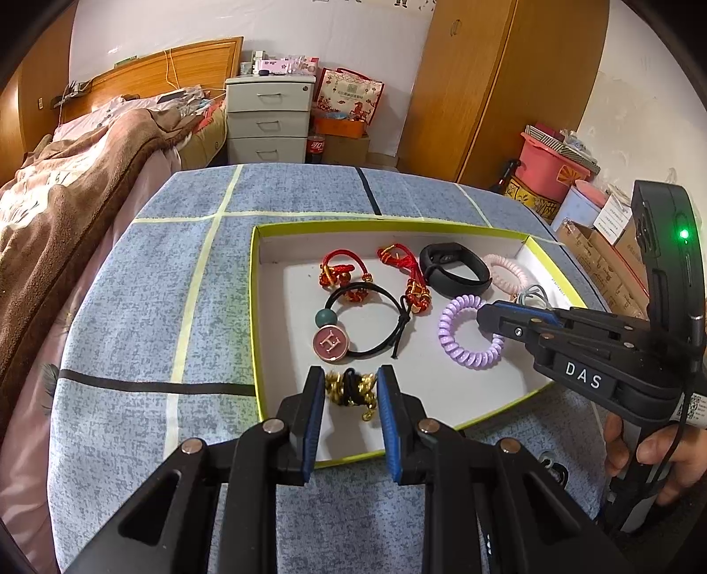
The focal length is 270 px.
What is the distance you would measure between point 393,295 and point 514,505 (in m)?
0.161

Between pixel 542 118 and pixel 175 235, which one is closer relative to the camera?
pixel 175 235

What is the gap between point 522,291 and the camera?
20.3 centimetres

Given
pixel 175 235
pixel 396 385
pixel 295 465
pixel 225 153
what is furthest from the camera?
pixel 225 153

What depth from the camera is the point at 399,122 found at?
144.2cm

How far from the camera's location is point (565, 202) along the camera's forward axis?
0.751m

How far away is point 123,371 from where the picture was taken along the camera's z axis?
0.116 m

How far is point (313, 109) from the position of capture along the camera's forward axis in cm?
117.6

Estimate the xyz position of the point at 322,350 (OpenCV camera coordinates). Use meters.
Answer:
(-0.015, 0.026, 0.149)

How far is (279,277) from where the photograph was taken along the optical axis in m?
0.186

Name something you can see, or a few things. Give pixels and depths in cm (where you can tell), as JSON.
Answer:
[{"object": "purple spiral hair tie", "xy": [464, 342]}, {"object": "yellow-green tray", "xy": [255, 318], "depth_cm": 13.1}, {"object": "grey drawer cabinet", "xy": [269, 118], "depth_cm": 96.8}, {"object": "red round charm", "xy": [331, 344], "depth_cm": 14.9}, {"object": "red bin", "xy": [552, 168], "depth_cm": 71.6}]

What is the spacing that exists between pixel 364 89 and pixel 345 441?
160.4cm

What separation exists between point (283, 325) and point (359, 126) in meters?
1.506

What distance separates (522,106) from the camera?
0.682 metres

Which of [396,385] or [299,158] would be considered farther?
[299,158]

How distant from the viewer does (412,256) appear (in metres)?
0.204

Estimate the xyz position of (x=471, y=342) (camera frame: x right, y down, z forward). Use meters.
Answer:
(0.085, 0.027, 0.175)

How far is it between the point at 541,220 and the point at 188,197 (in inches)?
20.84
